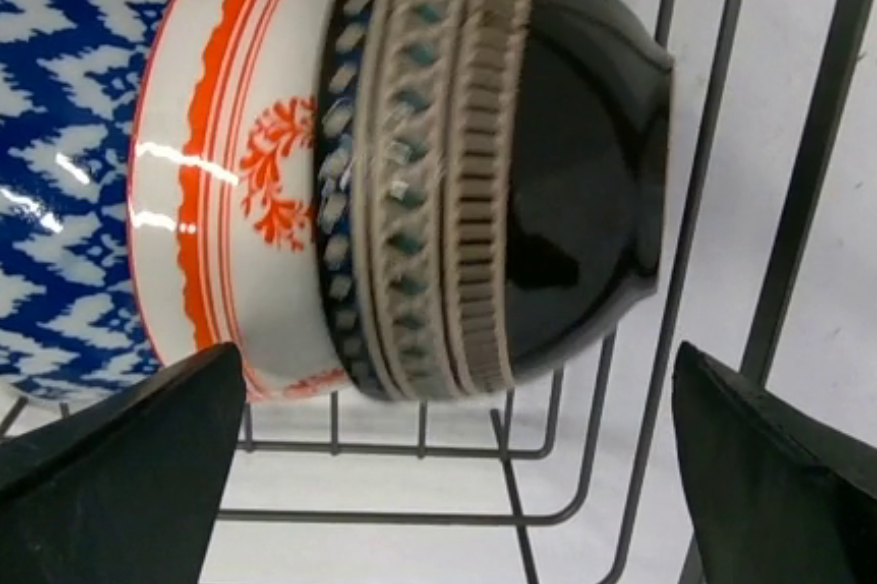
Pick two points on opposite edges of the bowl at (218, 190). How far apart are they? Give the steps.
Real span ≈ 3.1 cm
Edge pixels: (133, 157), (312, 157)
Span in pixels = 312 - 133 = 179 px
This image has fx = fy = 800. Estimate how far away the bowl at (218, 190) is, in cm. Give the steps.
Depth = focal length × real span / span in pixels = 800 × 3.1 / 179 = 13.9 cm
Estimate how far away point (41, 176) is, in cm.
13.7
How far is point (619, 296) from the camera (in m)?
0.163
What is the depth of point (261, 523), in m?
0.323
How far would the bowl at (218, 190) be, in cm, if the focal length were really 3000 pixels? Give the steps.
Depth = focal length × real span / span in pixels = 3000 × 3.1 / 179 = 52.0 cm
